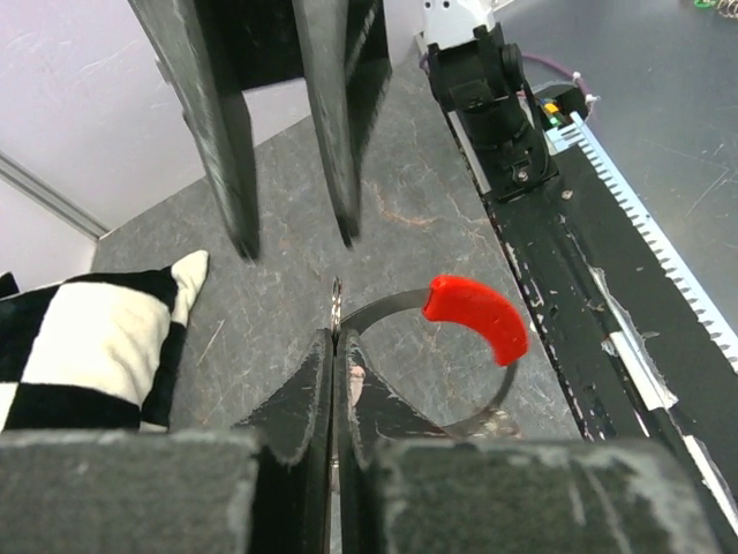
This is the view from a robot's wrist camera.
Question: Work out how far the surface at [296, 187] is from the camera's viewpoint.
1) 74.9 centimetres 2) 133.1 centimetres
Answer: 1)

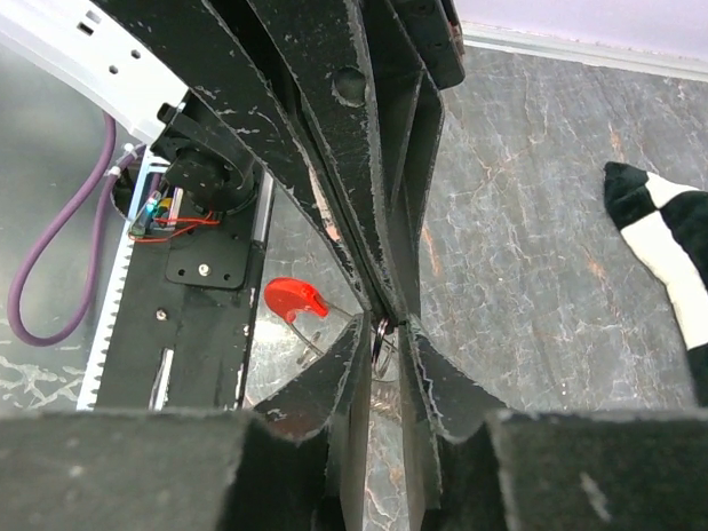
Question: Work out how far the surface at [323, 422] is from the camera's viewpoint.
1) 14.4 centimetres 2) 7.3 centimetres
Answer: 2)

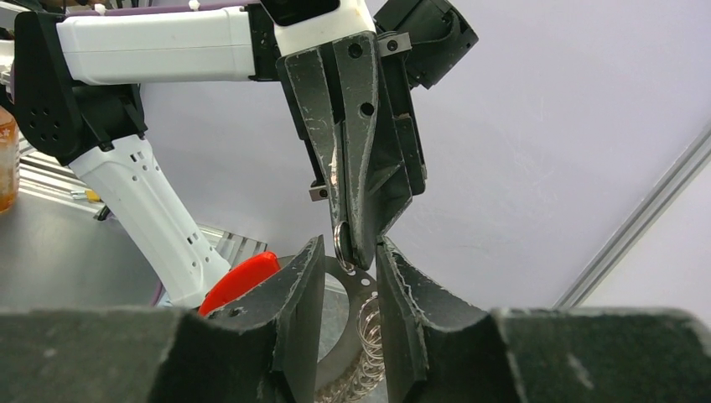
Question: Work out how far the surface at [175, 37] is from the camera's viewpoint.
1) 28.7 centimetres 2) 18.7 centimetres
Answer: 1)

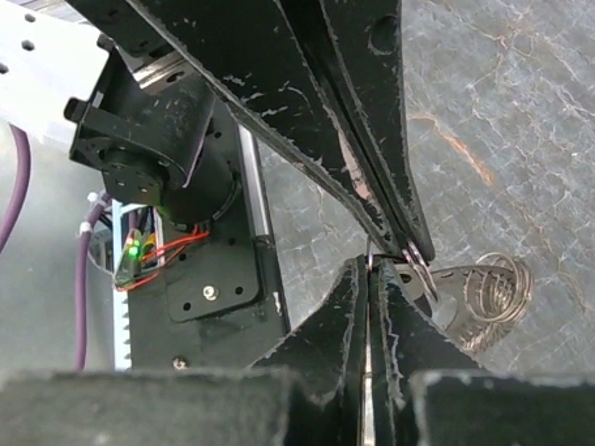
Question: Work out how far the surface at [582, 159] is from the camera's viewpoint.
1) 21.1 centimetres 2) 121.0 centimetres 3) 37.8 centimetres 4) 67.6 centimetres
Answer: 3)

